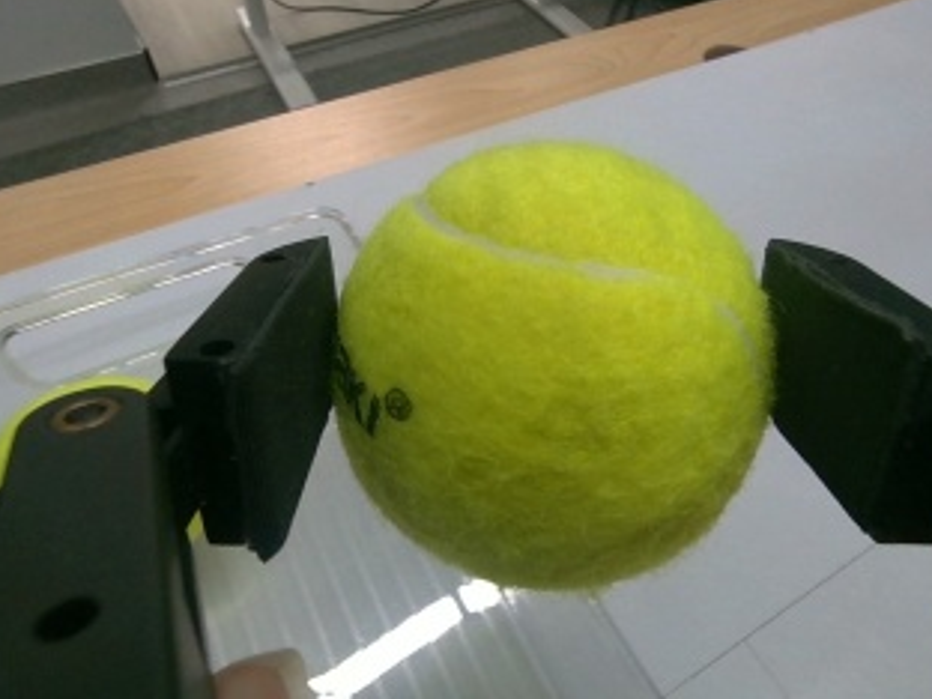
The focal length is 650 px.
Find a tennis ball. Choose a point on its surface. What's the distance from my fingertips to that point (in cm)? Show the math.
Where the fingertips would meet: at (533, 312), depth ≈ 10.8 cm
Tennis ball: at (554, 359), depth ≈ 6.6 cm
Forward = object depth - fingertip depth = 6.6 - 10.8 = -4.2 cm
Right of the fingertips ≈ 0.0 cm
Down from the fingertips ≈ 0.7 cm
Distance = sqrt(forward^2 + right^2 + down^2) = sqrt((-4.2)^2 + 0.0^2 + 0.7^2) = 4.3 cm
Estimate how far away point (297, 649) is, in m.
0.210
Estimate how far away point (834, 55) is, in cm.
47.6
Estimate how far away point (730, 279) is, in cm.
7.7
